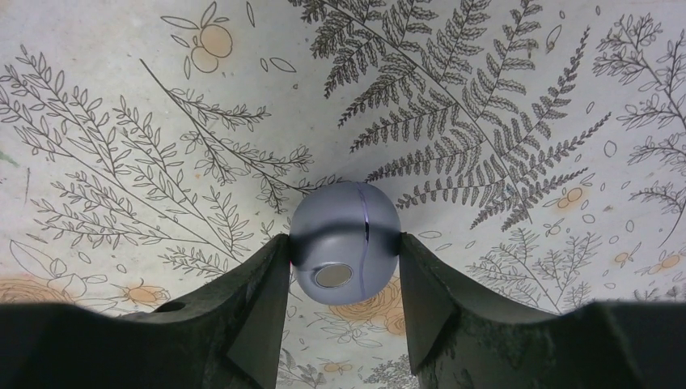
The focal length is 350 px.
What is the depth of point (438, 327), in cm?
8.1
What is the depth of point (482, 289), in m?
0.086
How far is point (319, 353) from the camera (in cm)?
23.4
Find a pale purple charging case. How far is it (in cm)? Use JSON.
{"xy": [345, 218], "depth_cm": 13.3}
